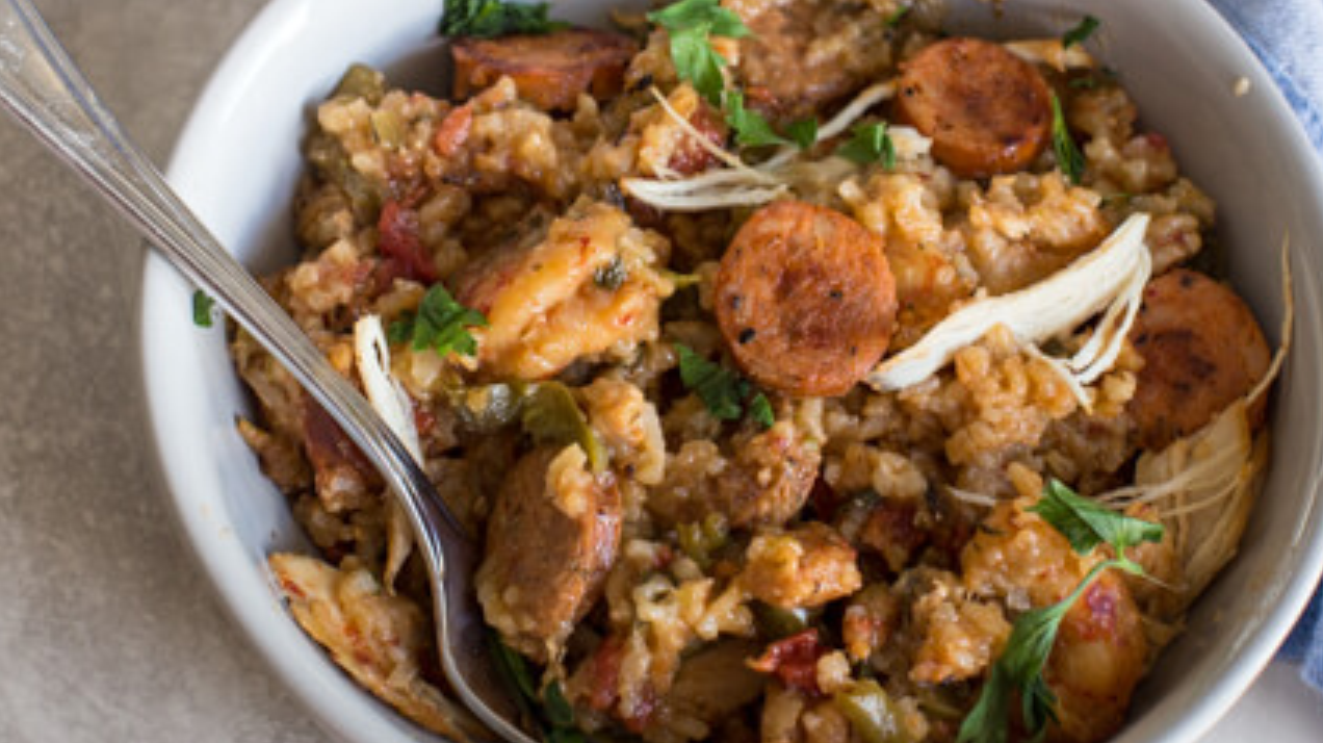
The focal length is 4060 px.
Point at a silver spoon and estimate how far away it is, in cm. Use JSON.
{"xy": [141, 191], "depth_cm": 57.6}
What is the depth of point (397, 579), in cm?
58.3
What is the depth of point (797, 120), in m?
0.626
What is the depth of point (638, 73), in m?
0.620
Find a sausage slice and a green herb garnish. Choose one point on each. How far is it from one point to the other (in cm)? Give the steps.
Sausage slice: pixel (547, 547), depth ≈ 57.1 cm
Green herb garnish: pixel (1043, 629), depth ≈ 56.4 cm
Difference in the image plane ≈ 7.0 cm
Depth difference = 57.1 - 56.4 = 0.7 cm
Straight-line distance = √(difference in the image plane² + depth difference²) = √(7.0² + 0.7²) = 7.0 cm
